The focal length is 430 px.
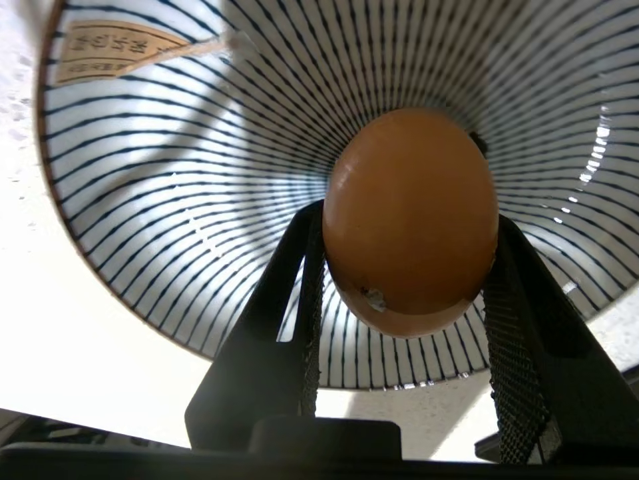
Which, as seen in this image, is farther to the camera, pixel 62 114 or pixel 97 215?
pixel 97 215

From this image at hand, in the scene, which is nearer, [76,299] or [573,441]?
[573,441]

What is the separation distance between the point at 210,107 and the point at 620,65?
4.52 inches

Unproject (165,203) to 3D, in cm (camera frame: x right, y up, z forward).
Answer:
(-4.7, 1.1, 13.7)

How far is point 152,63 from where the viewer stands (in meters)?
0.110

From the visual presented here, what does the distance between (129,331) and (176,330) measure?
0.053 m

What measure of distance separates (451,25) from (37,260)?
0.162 meters

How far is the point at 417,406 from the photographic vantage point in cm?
25.7

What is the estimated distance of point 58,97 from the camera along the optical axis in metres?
0.101

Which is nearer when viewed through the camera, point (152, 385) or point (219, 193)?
point (219, 193)

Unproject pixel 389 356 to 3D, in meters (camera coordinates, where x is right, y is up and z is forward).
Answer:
(0.030, -0.049, 0.180)

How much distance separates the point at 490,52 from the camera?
115mm

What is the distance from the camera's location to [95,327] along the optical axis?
0.194 meters

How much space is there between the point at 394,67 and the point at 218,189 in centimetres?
6.6

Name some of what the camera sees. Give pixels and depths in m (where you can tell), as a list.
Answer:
- blue-striped bowl [200, 166]: 0.134 m
- egg [411, 221]

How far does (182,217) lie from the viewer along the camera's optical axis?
14.3cm

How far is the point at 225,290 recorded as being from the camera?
6.42 inches

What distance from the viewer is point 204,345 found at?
0.164 m
